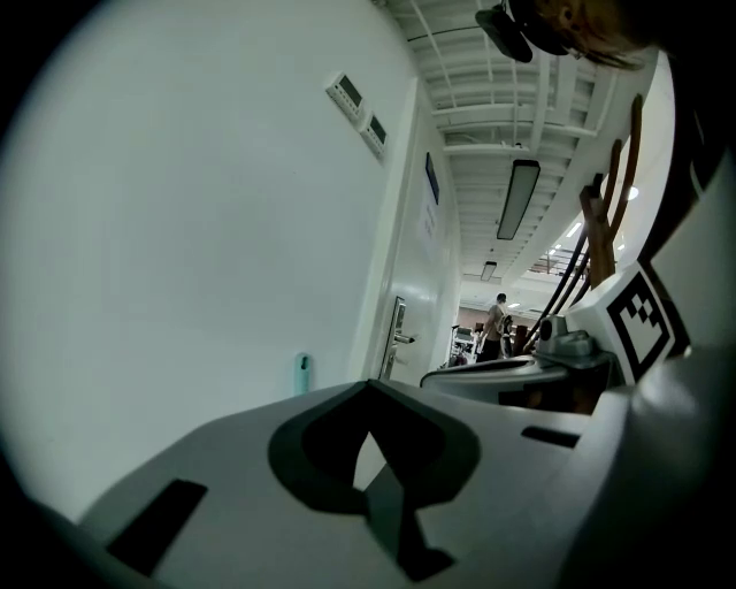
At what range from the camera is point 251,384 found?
0.185m

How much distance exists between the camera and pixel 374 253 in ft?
1.278

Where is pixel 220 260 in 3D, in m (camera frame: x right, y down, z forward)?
(-0.150, -0.035, 0.144)

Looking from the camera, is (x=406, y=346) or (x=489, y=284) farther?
(x=489, y=284)

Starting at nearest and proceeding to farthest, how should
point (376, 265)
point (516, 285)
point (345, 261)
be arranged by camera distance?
point (345, 261) < point (376, 265) < point (516, 285)

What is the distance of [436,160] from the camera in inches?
31.21

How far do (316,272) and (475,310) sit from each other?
6.175 metres

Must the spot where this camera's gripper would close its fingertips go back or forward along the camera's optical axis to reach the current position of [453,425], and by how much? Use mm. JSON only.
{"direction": "back", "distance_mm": 57}

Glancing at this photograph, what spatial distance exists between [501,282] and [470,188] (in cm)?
362.9

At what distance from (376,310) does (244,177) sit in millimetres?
328

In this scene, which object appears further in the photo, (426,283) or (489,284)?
(489,284)

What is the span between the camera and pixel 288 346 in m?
0.233

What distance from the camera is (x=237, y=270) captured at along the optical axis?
16.2cm

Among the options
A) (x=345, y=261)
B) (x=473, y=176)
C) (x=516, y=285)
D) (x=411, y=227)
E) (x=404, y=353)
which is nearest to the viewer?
(x=345, y=261)

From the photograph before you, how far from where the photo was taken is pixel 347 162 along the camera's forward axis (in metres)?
0.271

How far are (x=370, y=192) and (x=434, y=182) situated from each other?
0.644 m

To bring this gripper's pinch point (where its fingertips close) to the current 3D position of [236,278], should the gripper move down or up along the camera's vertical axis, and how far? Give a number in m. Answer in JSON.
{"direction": "up", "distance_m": 0.070}

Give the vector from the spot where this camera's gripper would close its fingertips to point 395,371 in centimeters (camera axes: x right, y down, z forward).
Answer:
(9.6, 23.7, 51.4)

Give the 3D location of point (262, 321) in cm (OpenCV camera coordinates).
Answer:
(-13.0, 3.3, 19.5)

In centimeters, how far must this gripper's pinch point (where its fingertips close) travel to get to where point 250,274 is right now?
17.3

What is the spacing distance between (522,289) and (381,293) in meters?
5.603

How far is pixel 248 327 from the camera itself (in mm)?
180

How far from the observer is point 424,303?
2.843 feet

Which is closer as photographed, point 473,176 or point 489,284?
point 473,176

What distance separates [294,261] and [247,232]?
0.073 metres

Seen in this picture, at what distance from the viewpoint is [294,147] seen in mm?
184

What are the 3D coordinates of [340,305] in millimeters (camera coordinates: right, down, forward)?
(-50, 20, 323)
